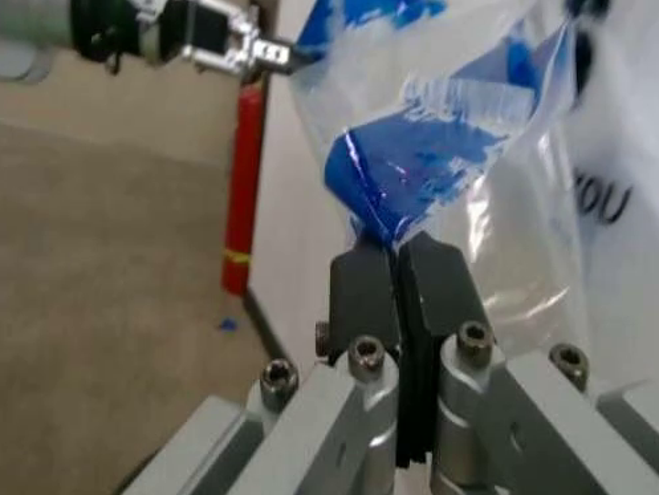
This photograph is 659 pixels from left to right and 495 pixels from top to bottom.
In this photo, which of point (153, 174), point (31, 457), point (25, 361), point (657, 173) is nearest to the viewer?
point (657, 173)

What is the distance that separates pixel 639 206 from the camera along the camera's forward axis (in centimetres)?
32.6

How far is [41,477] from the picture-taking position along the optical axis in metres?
0.670

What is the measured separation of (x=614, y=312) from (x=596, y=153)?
0.346 feet

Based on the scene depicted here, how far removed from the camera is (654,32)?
343 millimetres

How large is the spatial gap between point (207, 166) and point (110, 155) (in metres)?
0.431

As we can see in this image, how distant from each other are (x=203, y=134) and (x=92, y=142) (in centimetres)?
50.4

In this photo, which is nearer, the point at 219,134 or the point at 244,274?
the point at 244,274

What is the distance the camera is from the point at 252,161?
114.4 cm

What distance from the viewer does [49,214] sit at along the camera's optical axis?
136.0 cm

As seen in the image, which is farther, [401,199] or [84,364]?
[84,364]

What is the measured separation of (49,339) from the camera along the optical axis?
0.916 meters

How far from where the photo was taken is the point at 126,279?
1.175 metres

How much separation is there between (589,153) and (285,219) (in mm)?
688

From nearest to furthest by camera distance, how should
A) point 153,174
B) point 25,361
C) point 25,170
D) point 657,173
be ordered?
point 657,173 → point 25,361 → point 25,170 → point 153,174

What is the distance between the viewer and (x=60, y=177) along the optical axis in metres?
1.627

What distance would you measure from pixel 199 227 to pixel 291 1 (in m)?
0.810

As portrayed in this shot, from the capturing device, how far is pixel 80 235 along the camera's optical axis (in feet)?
4.282

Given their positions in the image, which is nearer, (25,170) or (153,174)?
(25,170)

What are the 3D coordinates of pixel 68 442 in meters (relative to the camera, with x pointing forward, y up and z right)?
(0.728, -0.244, -0.435)

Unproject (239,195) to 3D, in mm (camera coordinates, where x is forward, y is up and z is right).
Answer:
(1178, 106, -245)

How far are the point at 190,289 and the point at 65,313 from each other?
0.987ft

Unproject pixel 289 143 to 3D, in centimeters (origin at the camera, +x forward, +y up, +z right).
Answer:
(95.2, 17.2, -8.7)
